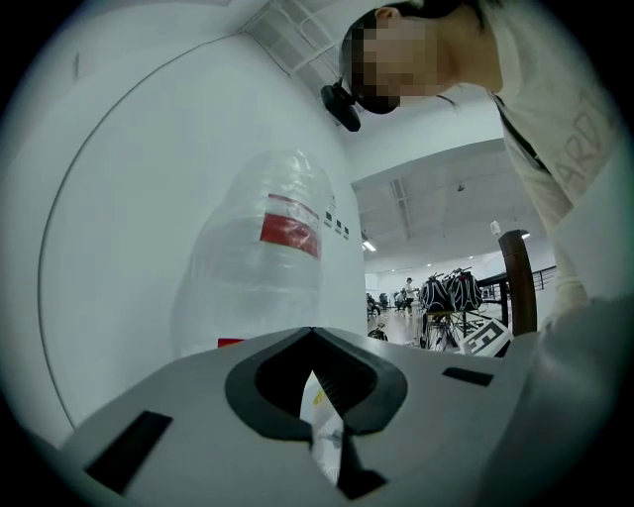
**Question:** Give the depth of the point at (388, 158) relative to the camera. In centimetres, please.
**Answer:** Roughly 149.8cm.

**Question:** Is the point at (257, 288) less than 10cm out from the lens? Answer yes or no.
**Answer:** No.

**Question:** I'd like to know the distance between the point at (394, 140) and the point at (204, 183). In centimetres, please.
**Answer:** Roughly 212.0cm.

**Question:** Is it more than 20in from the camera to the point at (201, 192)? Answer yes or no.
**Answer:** No.

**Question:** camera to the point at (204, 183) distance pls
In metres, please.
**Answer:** Roughly 0.355m.

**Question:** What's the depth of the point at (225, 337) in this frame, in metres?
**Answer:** Roughly 0.242m.

